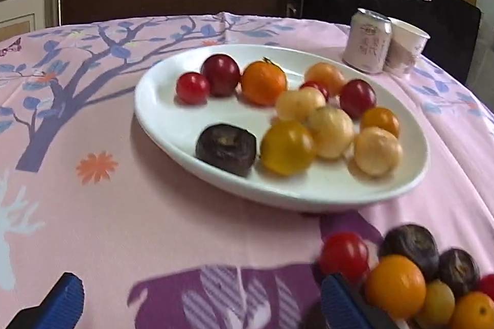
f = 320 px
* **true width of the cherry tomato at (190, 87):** 3 cm
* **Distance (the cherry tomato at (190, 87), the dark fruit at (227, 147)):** 10 cm
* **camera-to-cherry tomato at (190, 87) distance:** 27 cm
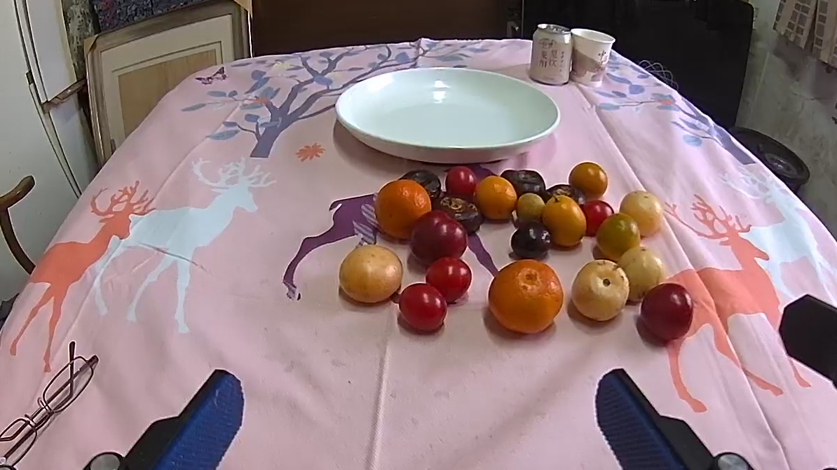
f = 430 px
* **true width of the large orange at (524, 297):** 5 cm
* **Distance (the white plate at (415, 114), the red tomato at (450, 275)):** 30 cm
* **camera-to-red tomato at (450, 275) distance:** 28 cm
